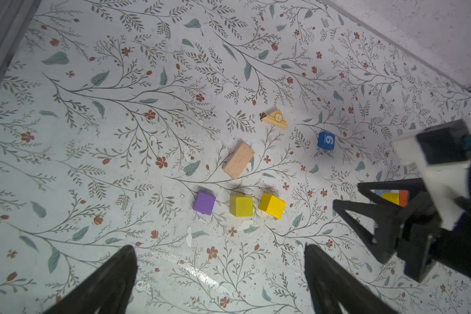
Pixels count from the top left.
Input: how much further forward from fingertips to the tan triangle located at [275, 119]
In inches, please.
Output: ~10.9 in
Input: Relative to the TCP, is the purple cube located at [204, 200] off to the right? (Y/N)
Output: N
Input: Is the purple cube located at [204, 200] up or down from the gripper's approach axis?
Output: down
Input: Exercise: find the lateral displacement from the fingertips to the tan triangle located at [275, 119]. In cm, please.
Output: 10.6 cm right
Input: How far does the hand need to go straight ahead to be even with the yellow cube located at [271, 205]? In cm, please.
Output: ~17.6 cm
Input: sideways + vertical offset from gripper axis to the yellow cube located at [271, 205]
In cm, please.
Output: 8.7 cm right, 12.5 cm down
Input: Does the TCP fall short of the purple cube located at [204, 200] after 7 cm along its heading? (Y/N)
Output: Y
